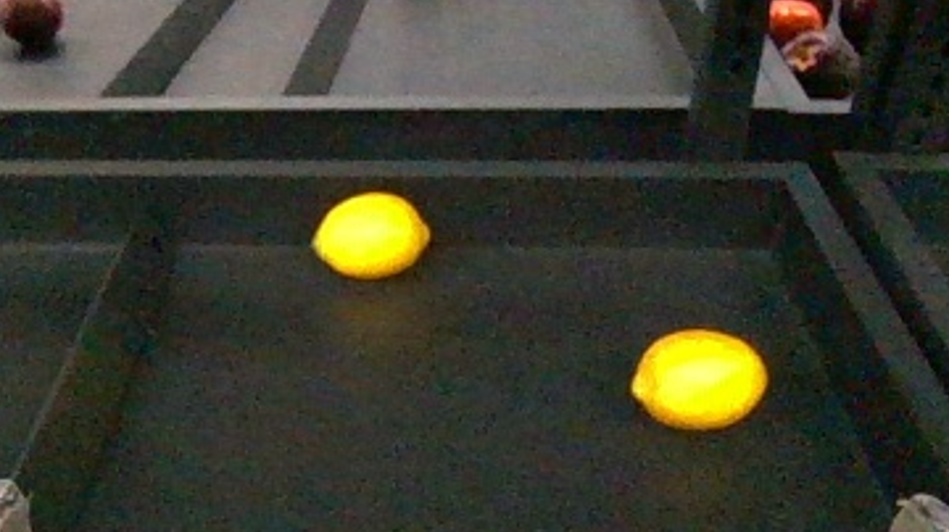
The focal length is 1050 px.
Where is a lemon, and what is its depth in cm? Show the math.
Pixel: (375, 235)
Opposite edges: (315, 235), (428, 235)
Size in the image = 428 - 315 = 113 px
Physical size ≈ 9.4 cm
Depth = focal length · physical size / size in the image = 1050 · 9.4 / 113 = 87.3 cm
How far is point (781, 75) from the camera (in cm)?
99.6
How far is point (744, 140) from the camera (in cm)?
90.9
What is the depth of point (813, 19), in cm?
120.7
